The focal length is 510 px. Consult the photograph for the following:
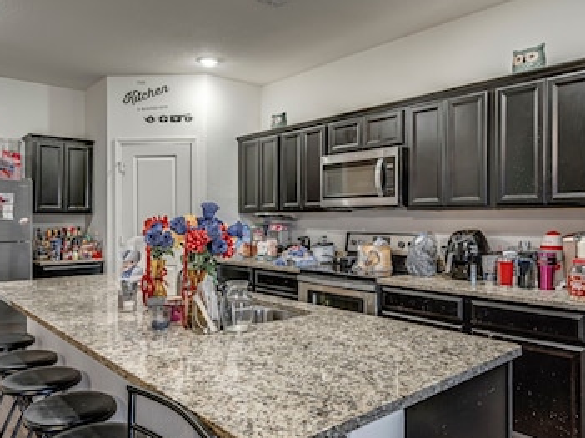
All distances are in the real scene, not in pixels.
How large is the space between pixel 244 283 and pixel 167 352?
1.72 ft

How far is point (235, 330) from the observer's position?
1.84 meters

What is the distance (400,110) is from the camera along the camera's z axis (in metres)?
3.56

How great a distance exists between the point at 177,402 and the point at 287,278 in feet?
9.31

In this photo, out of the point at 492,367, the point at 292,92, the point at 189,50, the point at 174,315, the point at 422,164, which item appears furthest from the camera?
the point at 292,92

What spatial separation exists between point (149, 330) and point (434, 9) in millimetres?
2785

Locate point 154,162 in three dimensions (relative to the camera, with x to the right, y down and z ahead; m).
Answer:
(-1.34, -0.54, 4.80)

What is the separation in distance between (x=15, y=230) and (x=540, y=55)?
4.19 meters

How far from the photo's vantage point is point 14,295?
103 inches

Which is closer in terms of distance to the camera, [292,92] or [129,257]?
[129,257]

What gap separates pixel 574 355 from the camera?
7.73 feet

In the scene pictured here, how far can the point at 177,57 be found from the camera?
432cm

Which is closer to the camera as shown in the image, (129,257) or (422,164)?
(129,257)

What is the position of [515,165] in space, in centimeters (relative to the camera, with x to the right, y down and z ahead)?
(126, -30, 292)

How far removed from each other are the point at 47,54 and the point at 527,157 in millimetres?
3738

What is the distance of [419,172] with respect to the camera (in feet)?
11.4

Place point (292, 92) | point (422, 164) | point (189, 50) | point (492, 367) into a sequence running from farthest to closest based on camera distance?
point (292, 92) > point (189, 50) > point (422, 164) > point (492, 367)

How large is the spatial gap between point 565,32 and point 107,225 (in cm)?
399

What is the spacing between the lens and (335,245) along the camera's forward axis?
444cm

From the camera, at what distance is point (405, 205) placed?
3.56m

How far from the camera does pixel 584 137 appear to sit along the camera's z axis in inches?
103

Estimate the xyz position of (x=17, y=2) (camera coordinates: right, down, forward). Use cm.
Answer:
(-176, -138, 316)

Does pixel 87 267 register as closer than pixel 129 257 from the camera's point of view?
No
